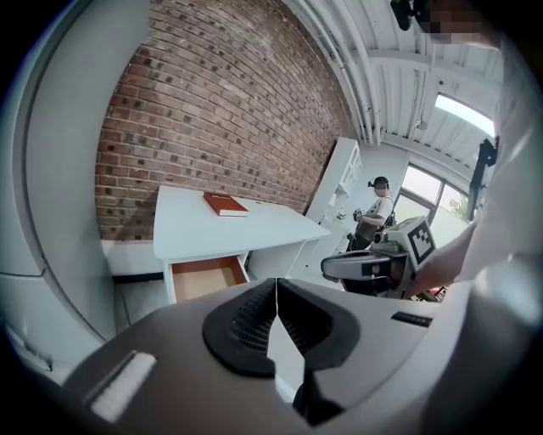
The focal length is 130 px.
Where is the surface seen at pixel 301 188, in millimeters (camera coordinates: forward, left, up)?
(1627, -361, 373)

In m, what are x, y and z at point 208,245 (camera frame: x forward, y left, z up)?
(0.367, 0.203, -0.088)

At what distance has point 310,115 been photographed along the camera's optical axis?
3.708ft

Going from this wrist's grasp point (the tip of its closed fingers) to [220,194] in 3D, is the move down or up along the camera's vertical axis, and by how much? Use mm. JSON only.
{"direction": "up", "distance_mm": 199}

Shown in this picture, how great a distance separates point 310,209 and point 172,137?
5.766 ft

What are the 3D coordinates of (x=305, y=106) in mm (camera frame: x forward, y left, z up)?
(1033, -320, 1104)

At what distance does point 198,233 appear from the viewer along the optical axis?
0.400 m

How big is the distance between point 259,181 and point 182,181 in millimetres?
620

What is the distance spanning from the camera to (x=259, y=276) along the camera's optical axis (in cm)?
124.4

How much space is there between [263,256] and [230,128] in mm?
1102

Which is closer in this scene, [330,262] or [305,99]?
[330,262]

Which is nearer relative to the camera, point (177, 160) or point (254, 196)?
point (177, 160)

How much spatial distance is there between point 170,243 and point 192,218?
0.177m

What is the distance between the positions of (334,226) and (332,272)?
161.7 cm

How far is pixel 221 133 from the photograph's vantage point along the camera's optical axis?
2.368ft

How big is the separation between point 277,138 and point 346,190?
5.153 ft

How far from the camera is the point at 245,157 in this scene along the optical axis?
923 mm

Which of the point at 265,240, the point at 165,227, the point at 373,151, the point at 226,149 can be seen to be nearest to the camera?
the point at 165,227

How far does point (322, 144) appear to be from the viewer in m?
1.509

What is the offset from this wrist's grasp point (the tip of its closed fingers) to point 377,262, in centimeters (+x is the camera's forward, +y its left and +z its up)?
(4.5, -14.6, -1.5)

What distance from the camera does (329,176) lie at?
5.502 feet

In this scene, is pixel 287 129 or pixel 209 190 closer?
pixel 209 190

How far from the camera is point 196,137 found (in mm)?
631

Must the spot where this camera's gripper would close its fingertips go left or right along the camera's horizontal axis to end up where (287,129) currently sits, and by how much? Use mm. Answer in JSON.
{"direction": "right", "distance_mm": 114}

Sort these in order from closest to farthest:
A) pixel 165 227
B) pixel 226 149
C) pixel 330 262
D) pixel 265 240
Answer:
pixel 330 262, pixel 165 227, pixel 265 240, pixel 226 149

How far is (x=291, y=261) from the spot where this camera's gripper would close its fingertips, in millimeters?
944

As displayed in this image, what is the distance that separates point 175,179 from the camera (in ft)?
2.168
